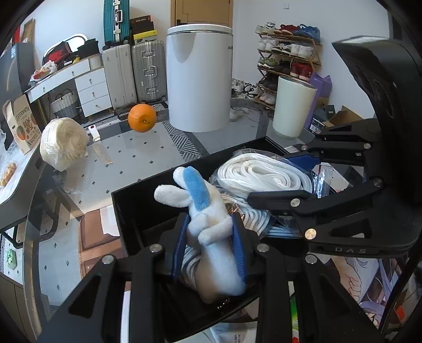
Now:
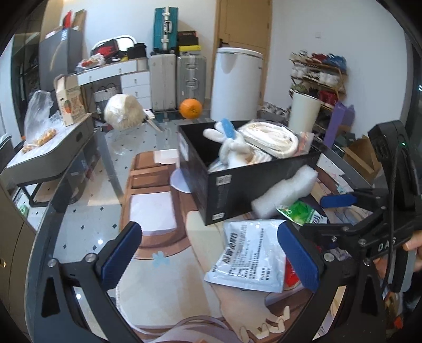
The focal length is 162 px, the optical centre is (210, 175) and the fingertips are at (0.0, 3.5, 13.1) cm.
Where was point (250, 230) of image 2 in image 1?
[245, 338]
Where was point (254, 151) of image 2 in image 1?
[243, 210]
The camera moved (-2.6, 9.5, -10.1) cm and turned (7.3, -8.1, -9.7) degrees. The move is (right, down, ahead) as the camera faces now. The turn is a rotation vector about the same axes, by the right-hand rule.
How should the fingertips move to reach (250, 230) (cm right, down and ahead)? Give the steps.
Match in image 1: (245, 338)
Lens distortion: too large to triangulate
Depth by eye ~ 15.8 cm
Right of the camera ~ 4.2 cm
Down from the camera ~ 5.7 cm
Offset = (right, down, depth) - fingertips = (4.2, 5.7, 15.8) - (0.0, 3.5, 13.1) = (4.2, 2.2, 2.7) cm
Between the fingers? no
